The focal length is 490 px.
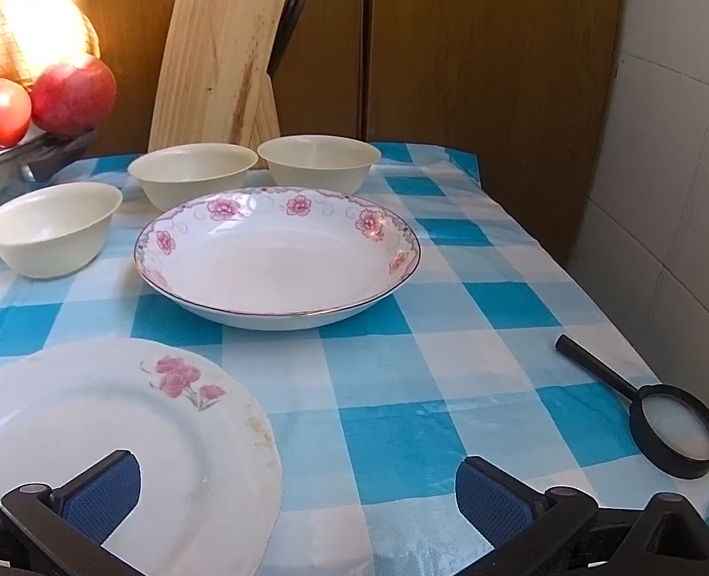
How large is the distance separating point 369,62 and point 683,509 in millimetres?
590

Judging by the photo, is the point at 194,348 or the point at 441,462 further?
the point at 194,348

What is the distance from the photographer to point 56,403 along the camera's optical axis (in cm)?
20.6

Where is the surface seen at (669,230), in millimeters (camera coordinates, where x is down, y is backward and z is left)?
(-87, -556, -419)

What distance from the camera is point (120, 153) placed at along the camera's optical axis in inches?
22.16

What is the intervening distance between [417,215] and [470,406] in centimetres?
24.5

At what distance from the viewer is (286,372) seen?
256 mm

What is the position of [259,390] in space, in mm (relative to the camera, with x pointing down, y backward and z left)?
(51, -242, 47)

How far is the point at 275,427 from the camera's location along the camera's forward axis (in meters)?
0.222

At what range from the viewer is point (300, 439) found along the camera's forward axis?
217 millimetres

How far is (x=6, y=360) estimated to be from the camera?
0.239 meters

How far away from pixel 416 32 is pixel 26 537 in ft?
2.044

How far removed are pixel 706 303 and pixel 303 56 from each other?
57.0cm

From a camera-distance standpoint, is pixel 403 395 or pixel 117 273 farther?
pixel 117 273

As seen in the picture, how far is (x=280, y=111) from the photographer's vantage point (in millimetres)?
583

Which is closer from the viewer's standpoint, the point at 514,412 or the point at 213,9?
the point at 514,412

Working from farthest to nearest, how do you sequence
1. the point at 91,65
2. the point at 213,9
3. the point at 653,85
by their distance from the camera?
the point at 653,85 → the point at 213,9 → the point at 91,65

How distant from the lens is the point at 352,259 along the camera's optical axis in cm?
34.5

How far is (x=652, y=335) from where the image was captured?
59.3cm

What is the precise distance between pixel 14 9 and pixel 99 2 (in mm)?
144

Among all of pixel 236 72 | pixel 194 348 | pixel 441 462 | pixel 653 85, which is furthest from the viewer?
pixel 653 85

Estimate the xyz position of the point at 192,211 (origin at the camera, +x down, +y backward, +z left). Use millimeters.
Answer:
(-60, -353, 120)

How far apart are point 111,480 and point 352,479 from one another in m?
0.123
